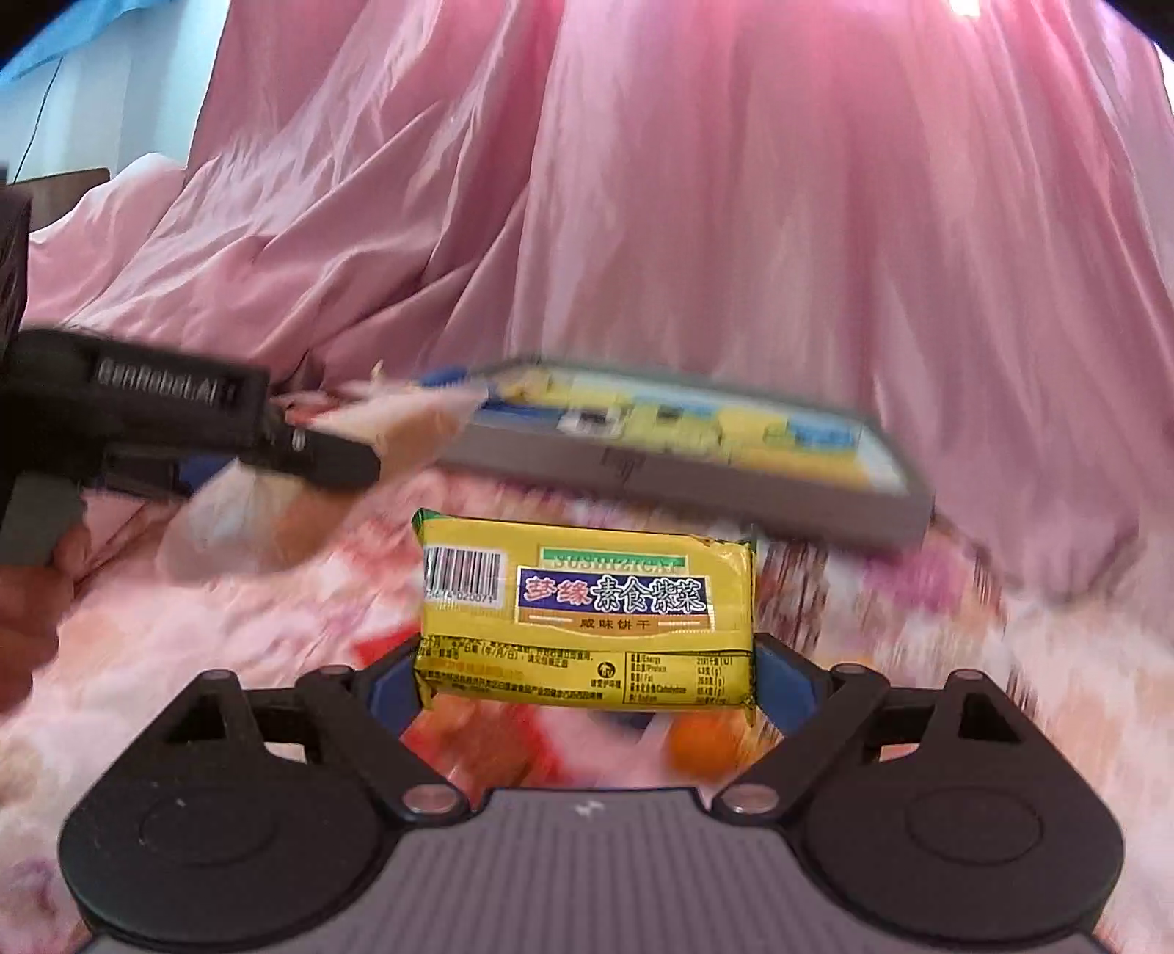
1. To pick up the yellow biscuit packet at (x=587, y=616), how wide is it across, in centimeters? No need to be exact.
It's about 4 centimeters across.
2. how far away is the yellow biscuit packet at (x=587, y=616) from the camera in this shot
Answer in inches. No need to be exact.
5 inches from the camera.
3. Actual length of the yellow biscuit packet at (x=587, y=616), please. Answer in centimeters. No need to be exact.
around 8 centimeters
